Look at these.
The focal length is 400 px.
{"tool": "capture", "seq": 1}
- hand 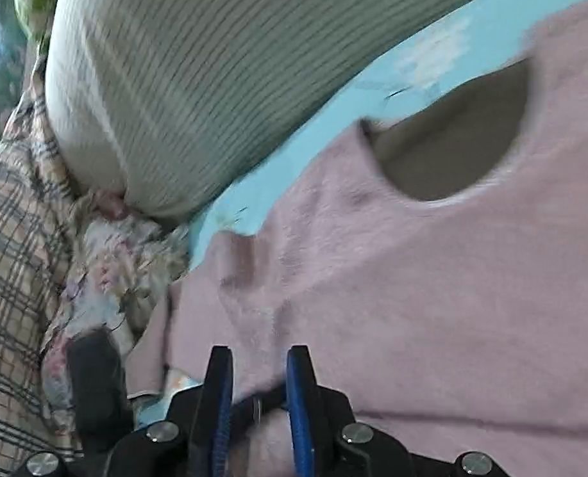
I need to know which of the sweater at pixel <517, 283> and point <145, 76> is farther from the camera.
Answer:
point <145, 76>
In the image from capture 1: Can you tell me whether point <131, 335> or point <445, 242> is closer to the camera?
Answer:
point <445, 242>
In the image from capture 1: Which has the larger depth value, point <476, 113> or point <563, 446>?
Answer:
point <476, 113>
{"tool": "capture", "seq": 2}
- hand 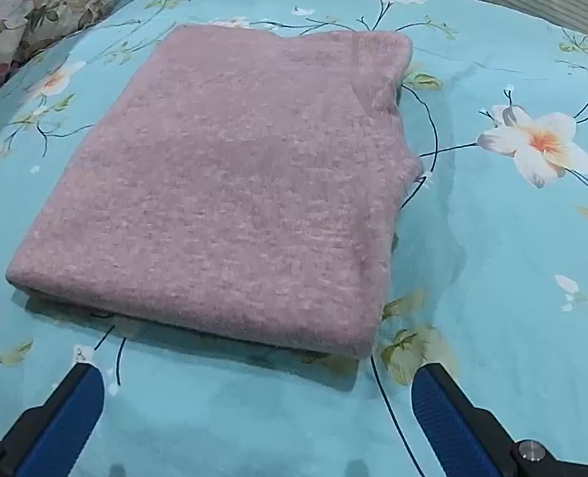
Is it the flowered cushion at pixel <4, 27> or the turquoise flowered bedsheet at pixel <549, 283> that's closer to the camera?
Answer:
the turquoise flowered bedsheet
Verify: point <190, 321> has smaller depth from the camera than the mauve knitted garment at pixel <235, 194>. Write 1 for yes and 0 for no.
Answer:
1
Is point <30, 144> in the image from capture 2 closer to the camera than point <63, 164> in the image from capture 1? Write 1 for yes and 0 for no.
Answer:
1
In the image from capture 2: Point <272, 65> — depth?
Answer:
31.5 cm
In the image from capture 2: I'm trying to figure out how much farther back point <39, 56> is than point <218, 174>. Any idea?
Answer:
28.2 cm
